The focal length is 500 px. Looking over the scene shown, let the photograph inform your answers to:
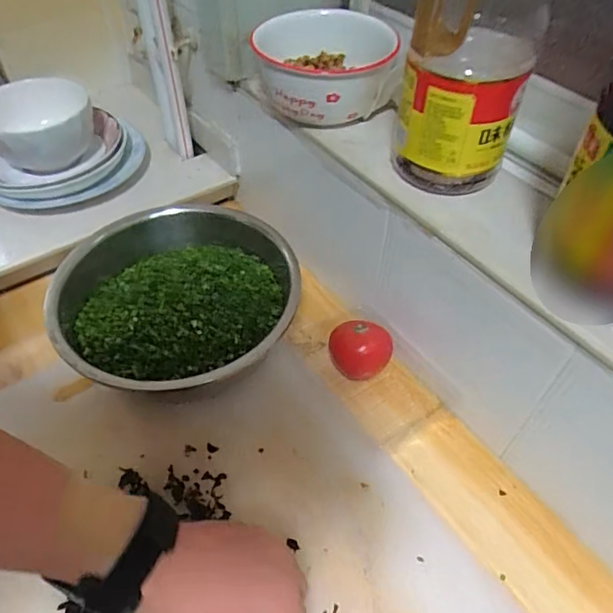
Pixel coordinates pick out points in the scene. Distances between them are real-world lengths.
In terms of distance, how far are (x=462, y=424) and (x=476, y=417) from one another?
1.8 centimetres

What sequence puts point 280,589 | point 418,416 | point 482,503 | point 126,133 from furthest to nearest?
point 126,133 → point 418,416 → point 482,503 → point 280,589

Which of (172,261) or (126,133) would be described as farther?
(126,133)

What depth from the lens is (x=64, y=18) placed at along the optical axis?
101.3 cm

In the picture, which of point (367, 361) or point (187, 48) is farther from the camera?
point (187, 48)

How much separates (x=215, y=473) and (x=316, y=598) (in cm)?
14.2

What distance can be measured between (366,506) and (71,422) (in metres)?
0.309

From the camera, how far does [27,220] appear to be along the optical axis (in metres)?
0.682

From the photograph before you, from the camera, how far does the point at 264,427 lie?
50.3 cm

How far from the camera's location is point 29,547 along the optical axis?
27.2cm

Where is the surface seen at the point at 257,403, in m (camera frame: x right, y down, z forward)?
(-0.051, 0.100, 0.517)

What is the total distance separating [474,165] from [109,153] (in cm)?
51.1

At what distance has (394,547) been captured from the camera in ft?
1.430

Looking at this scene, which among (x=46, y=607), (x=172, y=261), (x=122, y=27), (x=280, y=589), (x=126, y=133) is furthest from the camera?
(x=122, y=27)

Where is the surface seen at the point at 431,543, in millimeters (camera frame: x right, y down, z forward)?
(110, 208, 442)

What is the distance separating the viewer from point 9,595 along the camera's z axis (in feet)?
1.333

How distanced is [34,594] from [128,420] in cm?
16.4

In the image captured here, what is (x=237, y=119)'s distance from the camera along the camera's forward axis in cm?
68.6

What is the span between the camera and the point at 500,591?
0.423 m

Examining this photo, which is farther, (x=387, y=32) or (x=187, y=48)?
(x=187, y=48)

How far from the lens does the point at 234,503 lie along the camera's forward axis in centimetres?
46.6

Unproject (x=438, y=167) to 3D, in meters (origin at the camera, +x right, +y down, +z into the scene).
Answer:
(0.110, -0.117, 0.421)

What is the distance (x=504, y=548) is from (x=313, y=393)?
222 mm
